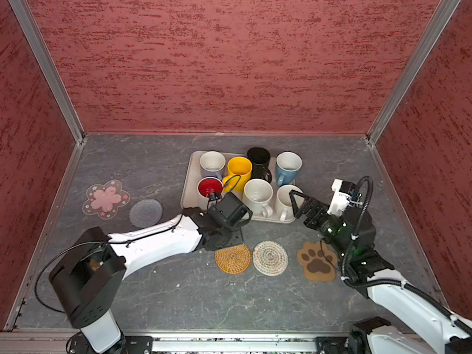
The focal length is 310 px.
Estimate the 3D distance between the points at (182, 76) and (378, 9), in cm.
62.0
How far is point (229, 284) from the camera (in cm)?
87.2
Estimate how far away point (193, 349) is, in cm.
77.4
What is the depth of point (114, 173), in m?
1.124
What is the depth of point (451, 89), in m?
0.865
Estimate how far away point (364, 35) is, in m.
0.940
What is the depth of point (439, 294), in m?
0.898
